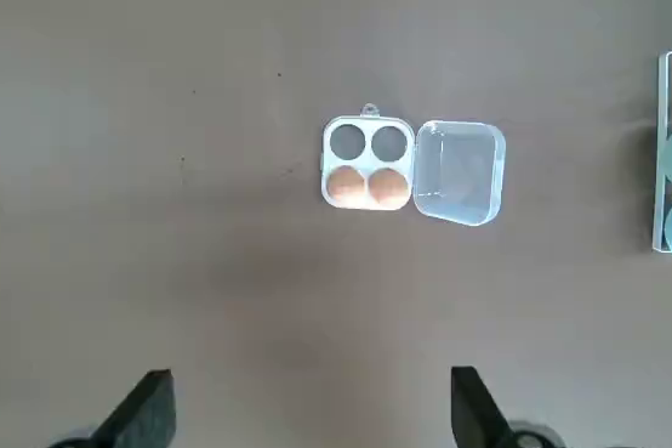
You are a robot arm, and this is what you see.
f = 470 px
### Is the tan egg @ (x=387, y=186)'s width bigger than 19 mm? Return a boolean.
true

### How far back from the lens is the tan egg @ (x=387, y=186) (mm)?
around 520 mm

